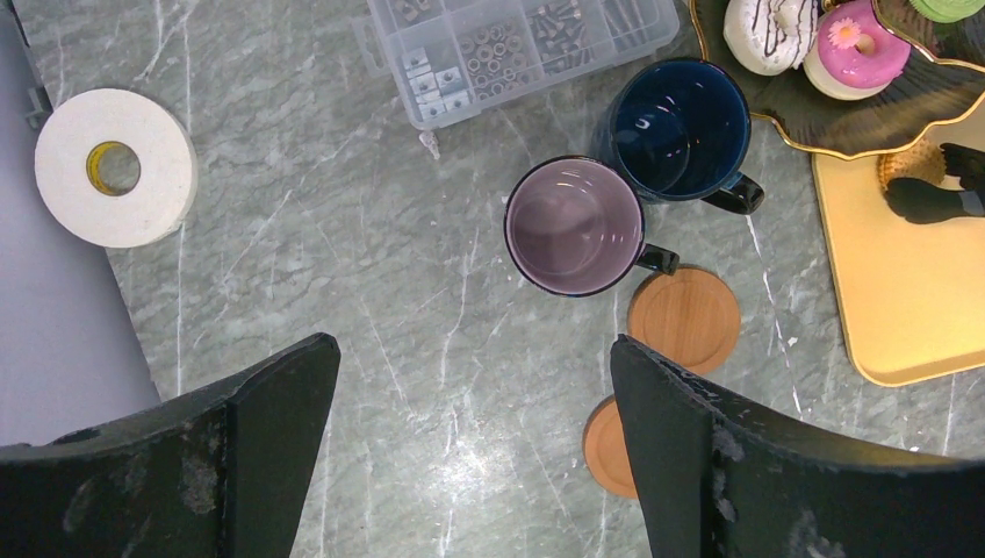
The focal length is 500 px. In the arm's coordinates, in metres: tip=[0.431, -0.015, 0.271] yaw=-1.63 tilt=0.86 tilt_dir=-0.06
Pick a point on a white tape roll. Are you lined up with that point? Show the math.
White tape roll: pixel (107, 116)
Where the gripper would land if lowered straight down: (481, 293)
Error right in the picture ≈ -0.289 m
Error up in the picture ≈ 0.133 m
Picture right, in the arm's axes = (cos(yaw), sin(yaw)) = (cos(-1.63), sin(-1.63)) = (-0.059, -0.998)
Picture up, in the arm's axes = (-sin(yaw), cos(yaw)) = (0.998, -0.059)
Move = error right * picture right + error up * picture up = -0.289 * (-0.059, -0.998) + 0.133 * (0.998, -0.059) = (0.150, 0.281) m
Target = tip + move = (0.431, -0.015) + (0.150, 0.281) = (0.581, 0.266) m
Distance to move = sqrt(0.150^2 + 0.281^2) = 0.319 m
Lined up (within 0.02 m)? 0.319 >= 0.02, so no
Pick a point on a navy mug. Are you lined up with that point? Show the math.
Navy mug: pixel (675, 127)
Where the gripper would land if lowered straight down: (481, 293)
Error right in the picture ≈ 0.148 m
Error up in the picture ≈ 0.131 m
Picture right, in the arm's axes = (cos(yaw), sin(yaw)) = (cos(-1.63), sin(-1.63)) = (-0.059, -0.998)
Picture up, in the arm's axes = (-sin(yaw), cos(yaw)) = (0.998, -0.059)
Move = error right * picture right + error up * picture up = 0.148 * (-0.059, -0.998) + 0.131 * (0.998, -0.059) = (0.122, -0.155) m
Target = tip + move = (0.431, -0.015) + (0.122, -0.155) = (0.553, -0.170) m
Distance to move = sqrt(0.122^2 + (-0.155)^2) = 0.197 m
Lined up (within 0.02 m)? 0.197 >= 0.02, so no
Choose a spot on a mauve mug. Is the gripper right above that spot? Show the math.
Mauve mug: pixel (573, 223)
Where the gripper would land if lowered straight down: (481, 293)
Error right in the picture ≈ 0.072 m
Error up in the picture ≈ 0.056 m
Picture right, in the arm's axes = (cos(yaw), sin(yaw)) = (cos(-1.63), sin(-1.63)) = (-0.059, -0.998)
Picture up, in the arm's axes = (-sin(yaw), cos(yaw)) = (0.998, -0.059)
Move = error right * picture right + error up * picture up = 0.072 * (-0.059, -0.998) + 0.056 * (0.998, -0.059) = (0.052, -0.075) m
Target = tip + move = (0.431, -0.015) + (0.052, -0.075) = (0.483, -0.090) m
Distance to move = sqrt(0.052^2 + (-0.075)^2) = 0.091 m
Lined up (within 0.02 m)? 0.091 >= 0.02, so no
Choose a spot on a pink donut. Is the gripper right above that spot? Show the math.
Pink donut: pixel (863, 70)
Where the gripper would land if lowered straight down: (481, 293)
Error right in the picture ≈ 0.272 m
Error up in the picture ≈ 0.166 m
Picture right, in the arm's axes = (cos(yaw), sin(yaw)) = (cos(-1.63), sin(-1.63)) = (-0.059, -0.998)
Picture up, in the arm's axes = (-sin(yaw), cos(yaw)) = (0.998, -0.059)
Move = error right * picture right + error up * picture up = 0.272 * (-0.059, -0.998) + 0.166 * (0.998, -0.059) = (0.150, -0.281) m
Target = tip + move = (0.431, -0.015) + (0.150, -0.281) = (0.581, -0.296) m
Distance to move = sqrt(0.150^2 + (-0.281)^2) = 0.319 m
Lined up (within 0.02 m)? 0.319 >= 0.02, so no
